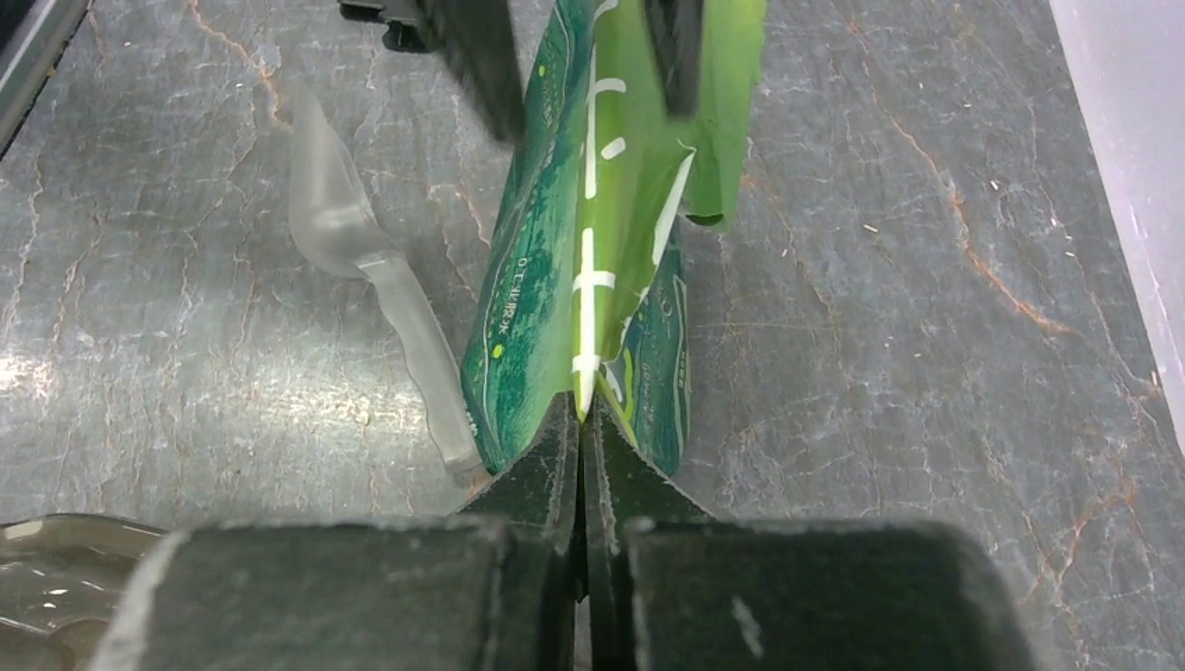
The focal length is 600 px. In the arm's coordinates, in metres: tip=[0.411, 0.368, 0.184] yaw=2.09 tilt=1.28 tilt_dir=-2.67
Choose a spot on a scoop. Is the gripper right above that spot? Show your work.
Scoop: at (377, 267)
Going straight down, the gripper lands at: (581, 407)
Offset right in the image ≈ -0.083 m
Offset up in the image ≈ 0.109 m
Image right, in the arm's axes = (cos(yaw), sin(yaw)) = (cos(2.09), sin(2.09)) = (-0.496, 0.868)
Image up, in the arm's axes = (-sin(yaw), cos(yaw)) = (-0.868, -0.496)
Move = offset right * image right + offset up * image up = -0.083 * (-0.496, 0.868) + 0.109 * (-0.868, -0.496) = (-0.053, -0.126) m
Target = tip + move = (0.411, 0.368) + (-0.053, -0.126) = (0.358, 0.242) m
Length of the move = sqrt((-0.053)^2 + (-0.126)^2) = 0.137 m
Lined up (within 0.02 m)? 0.137 >= 0.02, so no
